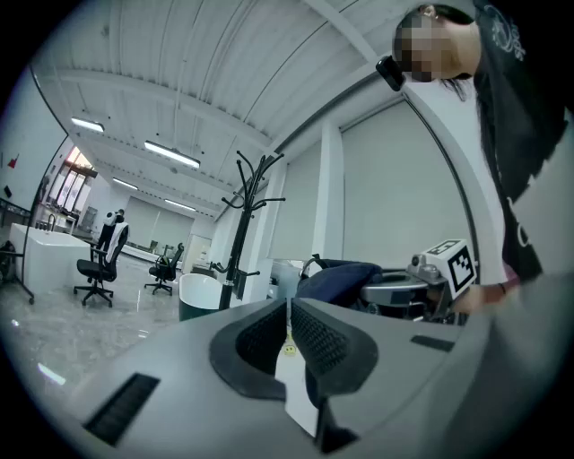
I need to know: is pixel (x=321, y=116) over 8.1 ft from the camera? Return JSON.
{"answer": false}
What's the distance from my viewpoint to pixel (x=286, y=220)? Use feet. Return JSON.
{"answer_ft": 4.9}
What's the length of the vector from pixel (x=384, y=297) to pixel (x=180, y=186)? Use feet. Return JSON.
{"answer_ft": 16.7}
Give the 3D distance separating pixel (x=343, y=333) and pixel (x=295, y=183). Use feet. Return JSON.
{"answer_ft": 5.4}
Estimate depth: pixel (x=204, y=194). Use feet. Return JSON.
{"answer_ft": 12.7}
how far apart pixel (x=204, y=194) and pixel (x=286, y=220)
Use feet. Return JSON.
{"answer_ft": 12.3}
